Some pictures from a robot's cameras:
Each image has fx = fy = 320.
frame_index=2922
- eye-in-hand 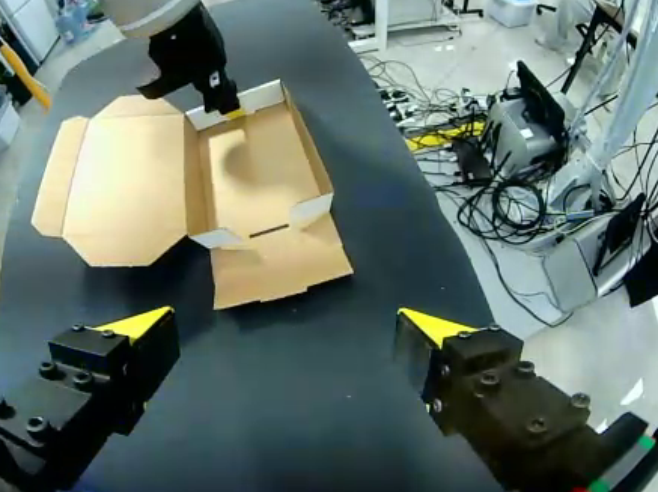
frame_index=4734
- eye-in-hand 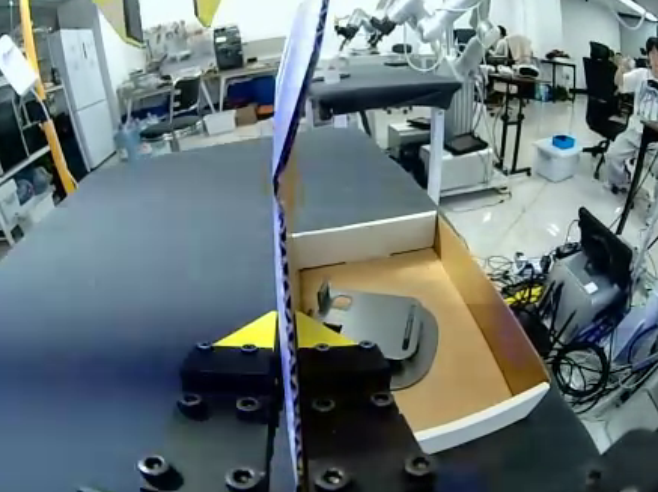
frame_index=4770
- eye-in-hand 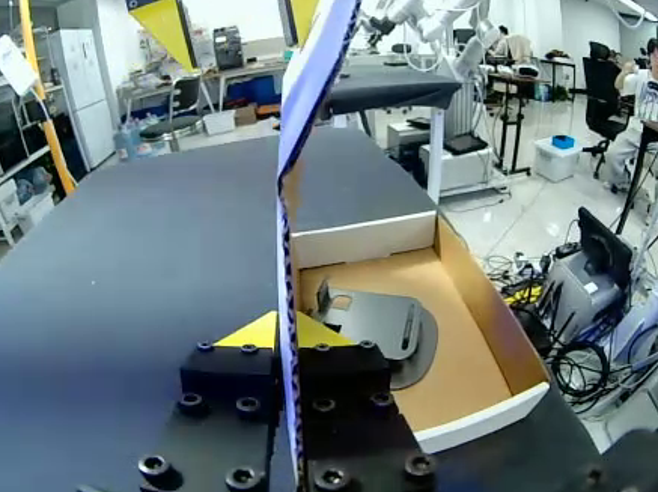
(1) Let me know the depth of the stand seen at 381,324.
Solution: 8.2 inches
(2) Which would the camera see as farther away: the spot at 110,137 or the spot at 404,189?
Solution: the spot at 110,137
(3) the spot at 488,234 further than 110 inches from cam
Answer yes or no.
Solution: no
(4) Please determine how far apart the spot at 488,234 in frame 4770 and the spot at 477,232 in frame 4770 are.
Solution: 2.5 inches
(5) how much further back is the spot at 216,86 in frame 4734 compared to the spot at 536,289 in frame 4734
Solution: 107.4 inches
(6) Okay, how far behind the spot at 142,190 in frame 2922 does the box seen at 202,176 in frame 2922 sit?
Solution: 3.3 inches
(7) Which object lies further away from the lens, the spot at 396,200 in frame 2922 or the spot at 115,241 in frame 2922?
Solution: the spot at 396,200 in frame 2922
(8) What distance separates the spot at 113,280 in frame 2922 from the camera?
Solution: 12.5 inches
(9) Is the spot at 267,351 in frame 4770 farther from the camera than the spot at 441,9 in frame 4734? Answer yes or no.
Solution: no
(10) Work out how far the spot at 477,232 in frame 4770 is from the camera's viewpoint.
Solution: 63.0 inches
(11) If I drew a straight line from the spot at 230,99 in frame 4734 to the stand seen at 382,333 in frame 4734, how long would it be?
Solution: 178.3 inches
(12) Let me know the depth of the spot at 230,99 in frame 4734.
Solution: 156.3 inches
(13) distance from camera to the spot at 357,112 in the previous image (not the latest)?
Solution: 49.6 inches
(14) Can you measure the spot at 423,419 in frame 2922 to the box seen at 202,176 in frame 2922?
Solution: 14.2 inches
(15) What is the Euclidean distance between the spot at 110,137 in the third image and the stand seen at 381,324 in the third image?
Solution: 184.1 inches
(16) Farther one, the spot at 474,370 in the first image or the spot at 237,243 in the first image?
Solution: the spot at 237,243 in the first image
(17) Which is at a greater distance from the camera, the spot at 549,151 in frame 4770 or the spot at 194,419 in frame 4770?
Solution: the spot at 549,151 in frame 4770
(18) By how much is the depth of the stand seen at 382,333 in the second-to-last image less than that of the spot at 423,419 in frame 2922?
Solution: 2.1 inches
